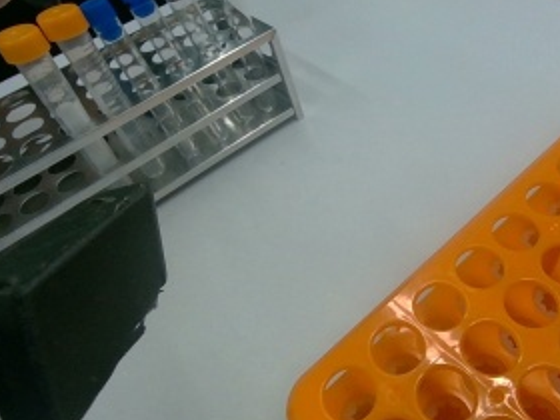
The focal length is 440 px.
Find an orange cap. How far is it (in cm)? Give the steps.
Position in the image: (21, 43)
Endpoints: (3, 53), (41, 34)
Span in the image = √((41 - 3)² + (53 - 34)²) = 42 px
Actual span ≈ 1.9 cm
Distance from the camera = focal length · actual span / span in the image = 440 · 1.9 / 42 = 19.9 cm
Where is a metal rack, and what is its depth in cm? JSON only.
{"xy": [9, 175], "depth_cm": 23.0}
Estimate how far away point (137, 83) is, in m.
0.264
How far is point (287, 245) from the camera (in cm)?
25.5
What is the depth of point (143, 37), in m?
0.311
